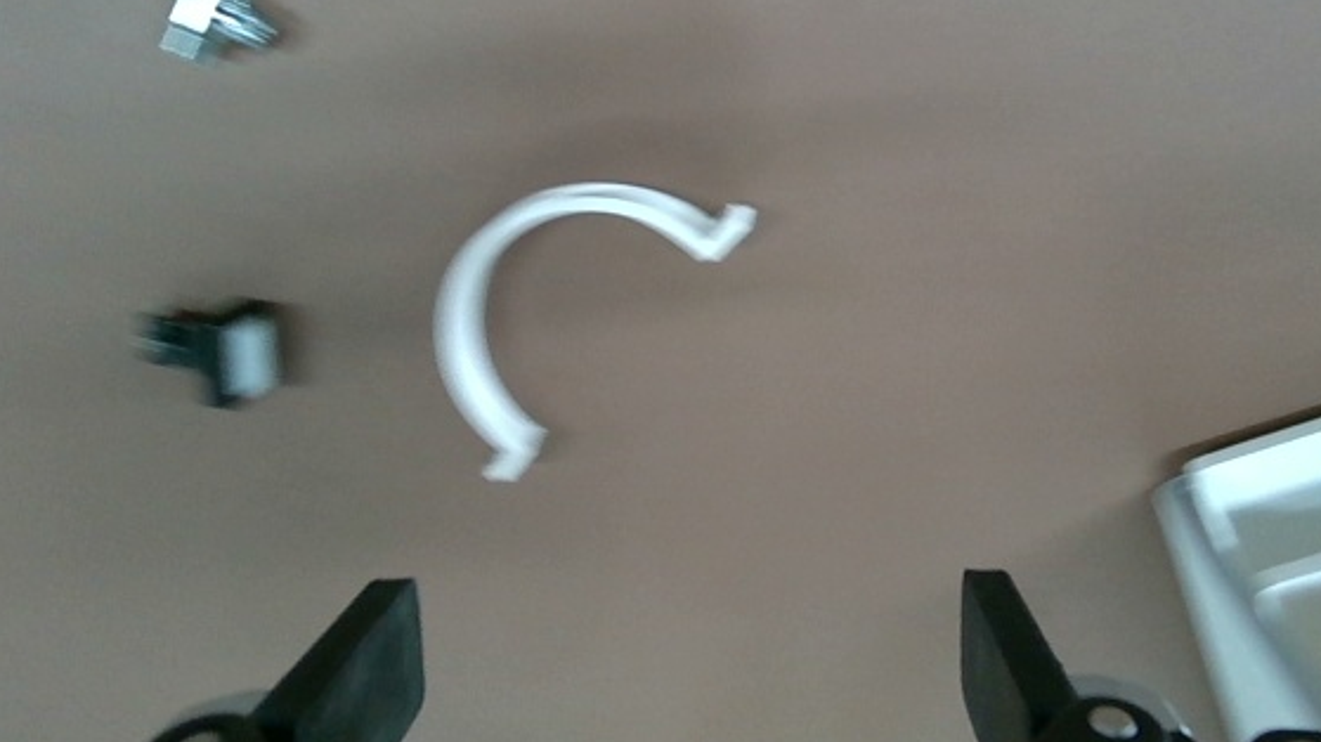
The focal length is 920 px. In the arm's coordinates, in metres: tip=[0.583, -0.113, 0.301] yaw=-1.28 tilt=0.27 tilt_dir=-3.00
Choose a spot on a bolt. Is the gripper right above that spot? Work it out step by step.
Bolt: at (216, 1)
Where the gripper would land: (756, 158)
Gap right in the image ~ -0.248 m
Gap up in the image ~ 0.082 m
Image right, in the arm's axes = (cos(yaw), sin(yaw)) = (cos(-1.28), sin(-1.28)) = (0.287, -0.958)
Image up, in the arm's axes = (-sin(yaw), cos(yaw)) = (0.958, 0.287)
Move = gap right * image right + gap up * image up = -0.248 * (0.287, -0.958) + 0.082 * (0.958, 0.287) = (0.007, 0.261) m
Target = tip + move = (0.583, -0.113) + (0.007, 0.261) = (0.590, 0.148) m
Length of the move = sqrt(0.007**2 + 0.261**2) = 0.261 m
Lined up (within 0.02 m)? 0.261 >= 0.02, so no
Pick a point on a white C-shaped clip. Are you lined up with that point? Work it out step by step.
White C-shaped clip: at (471, 308)
Where the gripper would land: (756, 158)
Gap right in the image ~ -0.148 m
Gap up in the image ~ -0.076 m
Image right, in the arm's axes = (cos(yaw), sin(yaw)) = (cos(-1.28), sin(-1.28)) = (0.287, -0.958)
Image up, in the arm's axes = (-sin(yaw), cos(yaw)) = (0.958, 0.287)
Move = gap right * image right + gap up * image up = -0.148 * (0.287, -0.958) + (-0.076) * (0.958, 0.287) = (-0.115, 0.120) m
Target = tip + move = (0.583, -0.113) + (-0.115, 0.120) = (0.468, 0.007) m
Length of the move = sqrt((-0.115)**2 + 0.120**2) = 0.166 m
Lined up (within 0.02 m)? 0.166 >= 0.02, so no
